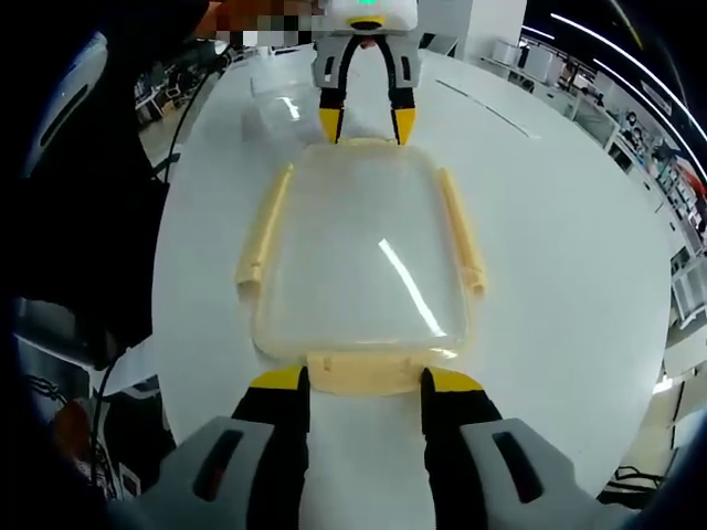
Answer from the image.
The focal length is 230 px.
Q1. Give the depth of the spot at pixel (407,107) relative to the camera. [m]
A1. 0.187 meters

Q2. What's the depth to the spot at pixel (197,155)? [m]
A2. 0.248 meters

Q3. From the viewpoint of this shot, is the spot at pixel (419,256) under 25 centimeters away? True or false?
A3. true

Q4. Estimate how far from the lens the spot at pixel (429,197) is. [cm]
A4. 19.7 centimeters

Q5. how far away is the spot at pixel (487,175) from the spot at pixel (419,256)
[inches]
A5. 5.9 inches

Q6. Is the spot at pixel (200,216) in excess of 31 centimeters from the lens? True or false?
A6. false

